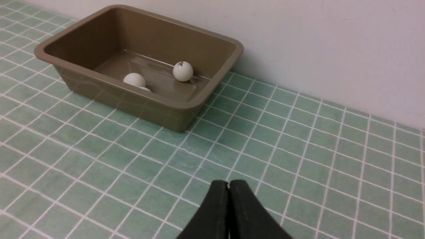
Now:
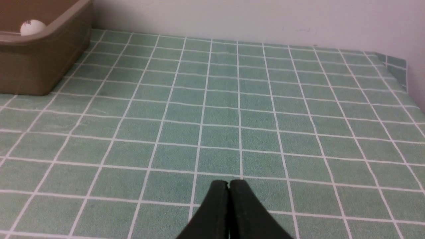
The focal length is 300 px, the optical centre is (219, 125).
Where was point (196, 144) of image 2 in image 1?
[282, 214]
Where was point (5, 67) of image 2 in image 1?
[162, 113]
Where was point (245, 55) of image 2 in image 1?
[349, 126]
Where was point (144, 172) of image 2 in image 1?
hidden
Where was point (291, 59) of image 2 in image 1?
[393, 141]
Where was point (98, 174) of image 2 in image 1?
hidden
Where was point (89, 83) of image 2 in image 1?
[213, 128]
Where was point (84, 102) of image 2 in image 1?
[207, 146]
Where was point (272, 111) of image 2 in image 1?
[357, 198]
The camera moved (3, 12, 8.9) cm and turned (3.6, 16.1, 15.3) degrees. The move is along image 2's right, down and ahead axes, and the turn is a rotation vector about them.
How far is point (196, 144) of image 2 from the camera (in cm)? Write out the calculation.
Same point in image 1: (282, 214)
Lens distortion: small
Corrected for the turn = (282, 214) rotated by (-3.6, -16.1, -15.3) degrees = (222, 223)
Shift in y = 223 − 144 = 79 px
Pixels from centre = 223 − 125 = 98 px
Depth = (focal length × move down − pixels from centre × move ahead) ÷ shift = (300 × 12 − 98 × 8.9) ÷ 79 = (3600 − 872.2) ÷ 79 = 2727.8 ÷ 79 = 34.5 cm
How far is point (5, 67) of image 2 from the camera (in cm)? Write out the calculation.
Same point in image 1: (162, 113)
Lens distortion: small
Corrected for the turn = (162, 113) rotated by (-3.6, -16.1, -15.3) degrees = (69, 161)
Shift in y = 161 − 67 = 94 px
Pixels from centre = 161 − 125 = 36 px
Depth = (focal length × move down − pixels from centre × move ahead) ÷ shift = (300 × 12 − 36 × 8.9) ÷ 94 = (3600 − 320.4) ÷ 94 = 3279.6 ÷ 94 = 34.9 cm
